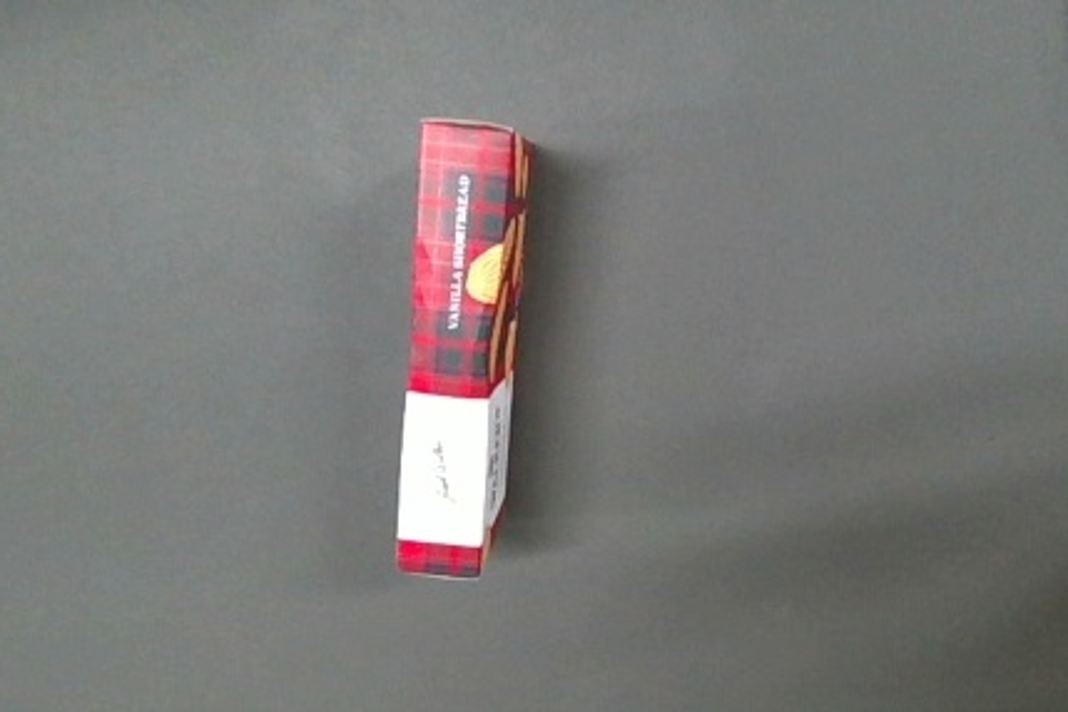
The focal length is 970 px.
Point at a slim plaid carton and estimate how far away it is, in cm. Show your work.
Position in the image: (474, 160)
Edge pixels: (449, 576), (477, 124)
Apparent span = √((477 − 449)² + (576 − 124)²) = 453 px
Physical span ≈ 21.0 cm
Depth = focal length × physical span ÷ apparent span = 970 × 21.0 ÷ 453 = 45.0 cm
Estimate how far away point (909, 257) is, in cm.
52.7
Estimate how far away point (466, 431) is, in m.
0.453
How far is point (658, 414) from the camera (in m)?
0.551
